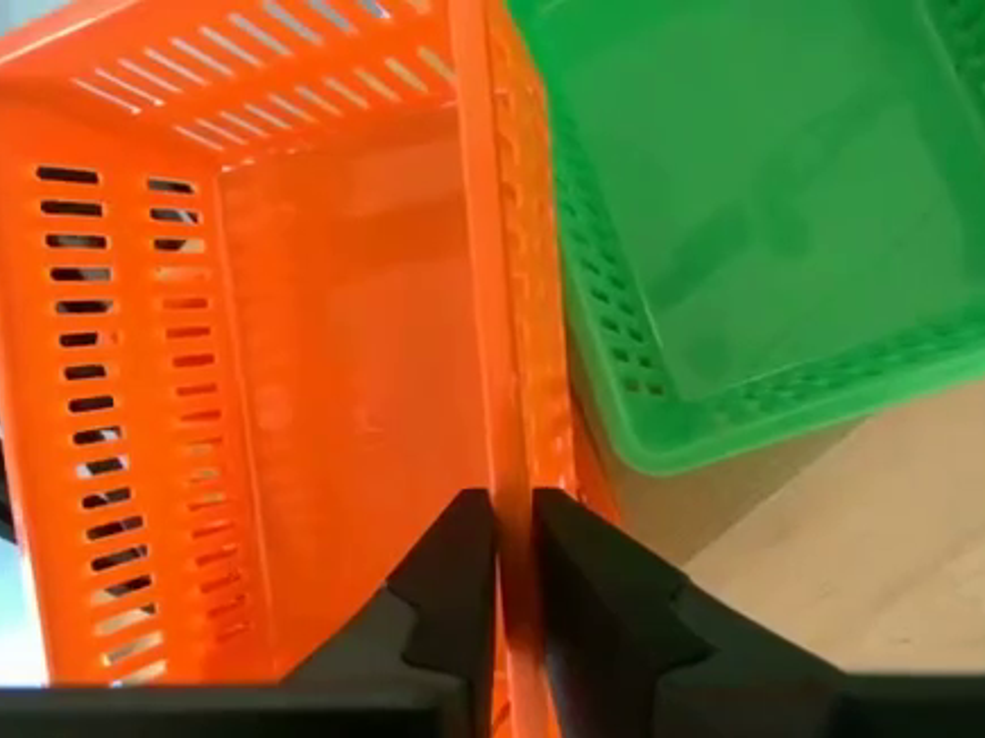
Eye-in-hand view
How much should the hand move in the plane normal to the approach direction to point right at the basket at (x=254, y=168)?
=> 6.0 cm left / 4.7 cm up
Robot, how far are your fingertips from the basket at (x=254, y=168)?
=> about 13.4 cm
